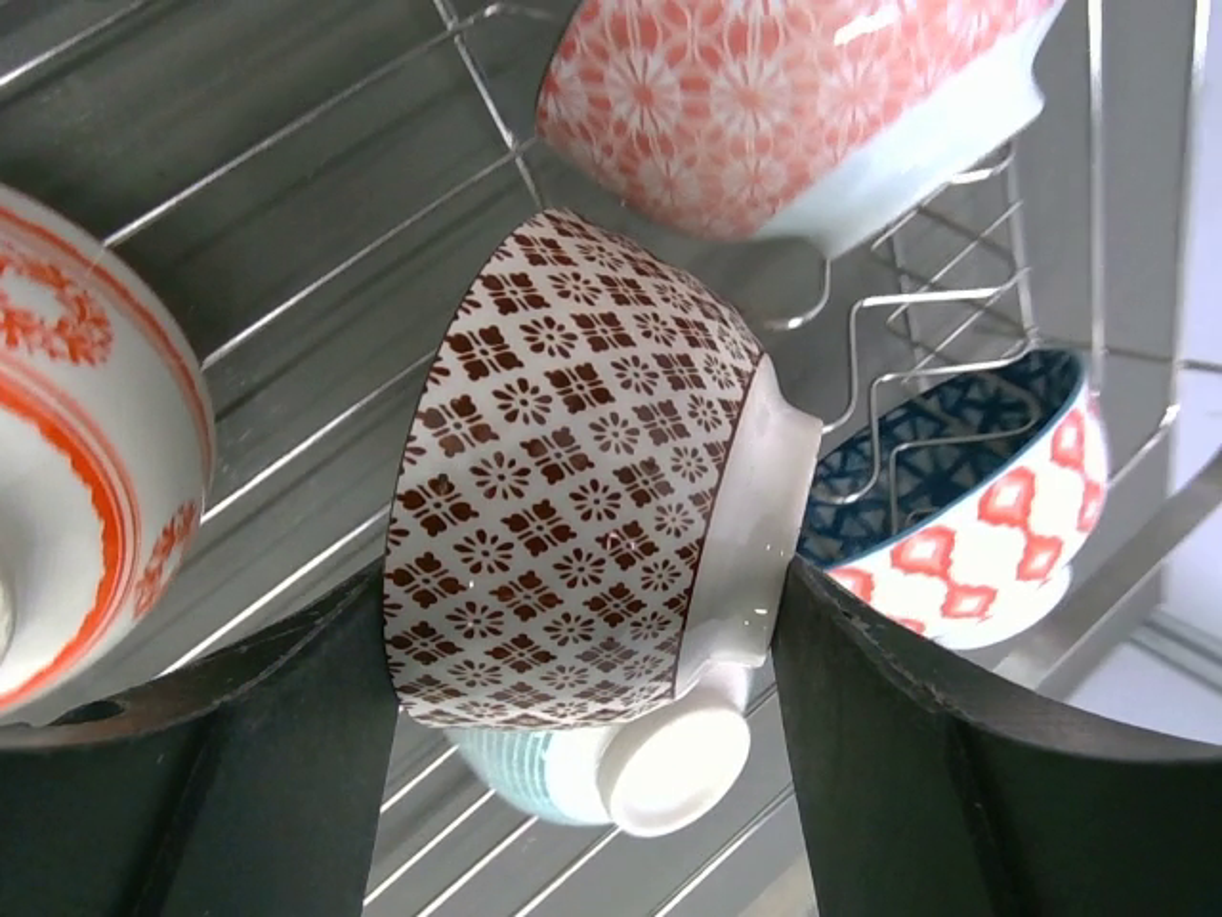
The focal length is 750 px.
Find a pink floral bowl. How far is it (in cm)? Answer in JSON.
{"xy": [764, 98], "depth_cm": 11.7}
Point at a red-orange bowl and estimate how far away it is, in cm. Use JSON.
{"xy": [77, 480], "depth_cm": 12.7}
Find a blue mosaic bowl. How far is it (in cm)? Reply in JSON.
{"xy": [955, 518], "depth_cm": 18.4}
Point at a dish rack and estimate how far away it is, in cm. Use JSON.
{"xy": [289, 172], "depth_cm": 18.5}
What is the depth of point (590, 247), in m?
0.14
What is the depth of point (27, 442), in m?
0.12
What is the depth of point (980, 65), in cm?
12.0
